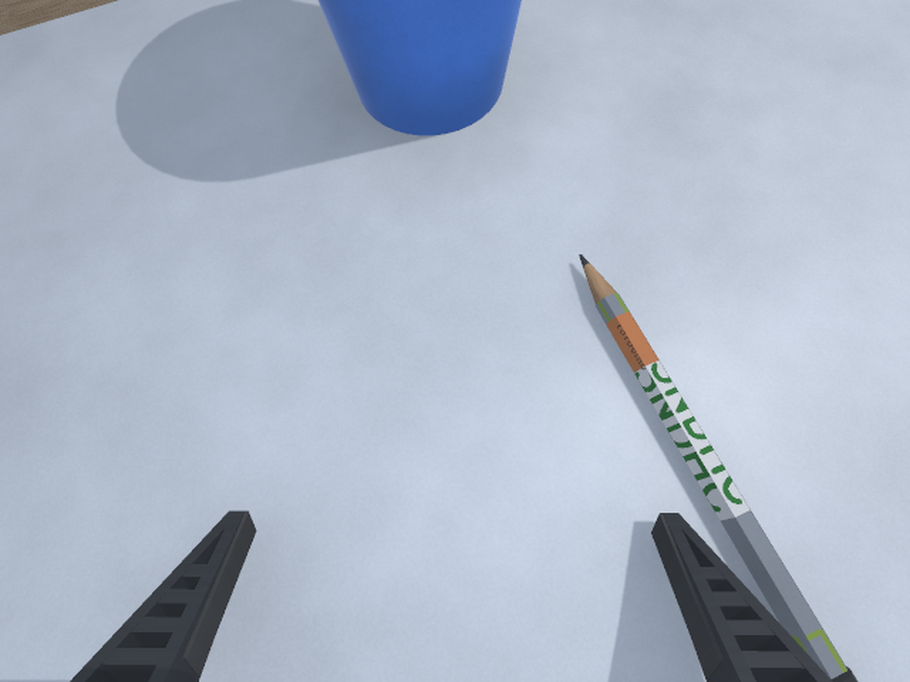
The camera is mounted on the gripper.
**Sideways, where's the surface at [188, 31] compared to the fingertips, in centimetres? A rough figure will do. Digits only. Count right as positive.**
-12

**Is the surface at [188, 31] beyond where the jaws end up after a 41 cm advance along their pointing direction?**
no

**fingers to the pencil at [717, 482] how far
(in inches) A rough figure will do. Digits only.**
3

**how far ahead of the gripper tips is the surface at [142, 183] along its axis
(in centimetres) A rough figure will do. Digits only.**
10

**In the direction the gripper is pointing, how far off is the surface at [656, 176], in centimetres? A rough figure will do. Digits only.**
10

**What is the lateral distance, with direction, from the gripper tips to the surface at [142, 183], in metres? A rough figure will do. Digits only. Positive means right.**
-0.12

